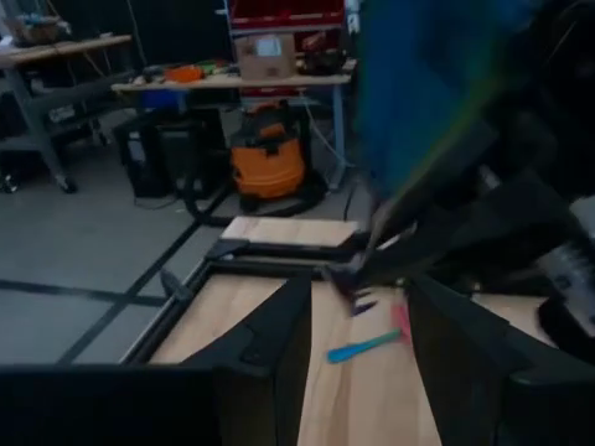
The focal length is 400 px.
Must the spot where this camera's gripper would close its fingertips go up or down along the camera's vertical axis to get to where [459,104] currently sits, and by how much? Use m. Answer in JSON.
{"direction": "up", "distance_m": 0.067}

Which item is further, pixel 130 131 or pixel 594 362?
pixel 130 131

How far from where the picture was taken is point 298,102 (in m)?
3.32

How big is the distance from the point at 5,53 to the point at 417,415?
357.9 centimetres

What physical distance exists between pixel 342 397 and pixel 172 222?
2367 millimetres

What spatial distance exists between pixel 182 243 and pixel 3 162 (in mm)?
2016

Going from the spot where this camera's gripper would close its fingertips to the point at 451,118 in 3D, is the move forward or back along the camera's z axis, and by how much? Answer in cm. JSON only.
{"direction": "forward", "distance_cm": 4.7}

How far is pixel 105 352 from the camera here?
5.646 feet

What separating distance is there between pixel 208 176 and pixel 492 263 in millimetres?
2803

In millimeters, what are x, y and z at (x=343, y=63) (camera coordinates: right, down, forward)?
(302, -1023, 2563)

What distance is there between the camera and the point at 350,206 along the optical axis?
2.57 meters

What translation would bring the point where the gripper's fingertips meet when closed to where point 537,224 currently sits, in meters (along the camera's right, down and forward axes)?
(0.068, -0.019, 0.031)

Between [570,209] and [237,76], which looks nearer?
[570,209]

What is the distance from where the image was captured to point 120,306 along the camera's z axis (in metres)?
1.97

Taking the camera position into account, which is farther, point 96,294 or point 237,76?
point 237,76

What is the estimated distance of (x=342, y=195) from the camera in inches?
105.68

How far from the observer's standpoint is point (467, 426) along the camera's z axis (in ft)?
0.23

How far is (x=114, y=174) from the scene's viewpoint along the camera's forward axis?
136.88 inches

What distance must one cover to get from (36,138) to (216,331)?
321.1 centimetres

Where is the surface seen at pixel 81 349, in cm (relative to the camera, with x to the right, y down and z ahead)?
(-90.0, 53.2, 174.9)

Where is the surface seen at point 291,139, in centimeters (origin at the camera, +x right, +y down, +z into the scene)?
(-2.9, -53.0, 256.3)

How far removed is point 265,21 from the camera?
3656 mm

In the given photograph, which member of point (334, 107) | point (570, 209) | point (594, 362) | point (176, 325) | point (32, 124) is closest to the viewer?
point (570, 209)

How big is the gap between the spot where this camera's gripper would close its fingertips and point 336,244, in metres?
0.59

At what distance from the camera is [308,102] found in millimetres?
3356

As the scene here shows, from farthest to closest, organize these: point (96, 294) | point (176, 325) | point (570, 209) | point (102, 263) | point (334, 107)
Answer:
point (334, 107) > point (102, 263) > point (96, 294) > point (176, 325) > point (570, 209)

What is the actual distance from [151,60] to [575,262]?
467.1 cm
